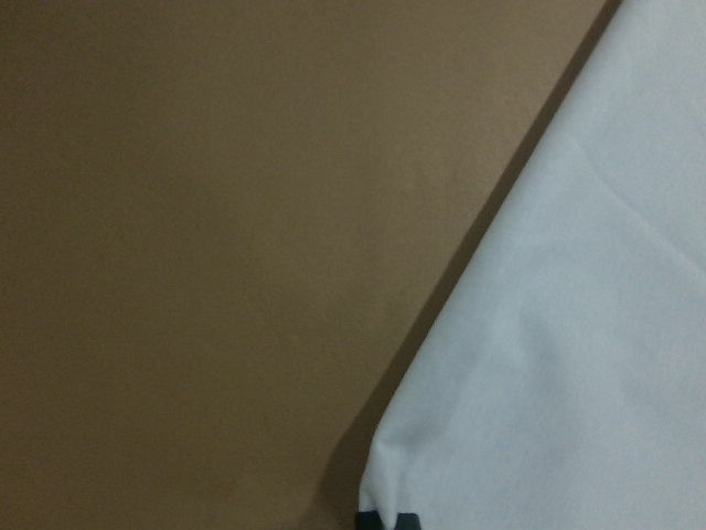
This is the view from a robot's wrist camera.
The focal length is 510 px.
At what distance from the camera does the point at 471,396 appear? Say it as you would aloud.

Seventeen centimetres.

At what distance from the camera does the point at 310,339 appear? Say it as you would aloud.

Sixteen centimetres.

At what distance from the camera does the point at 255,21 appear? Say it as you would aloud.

Fifteen centimetres.

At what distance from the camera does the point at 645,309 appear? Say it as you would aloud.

Twenty centimetres.

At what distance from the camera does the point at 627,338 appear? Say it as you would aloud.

Twenty centimetres.

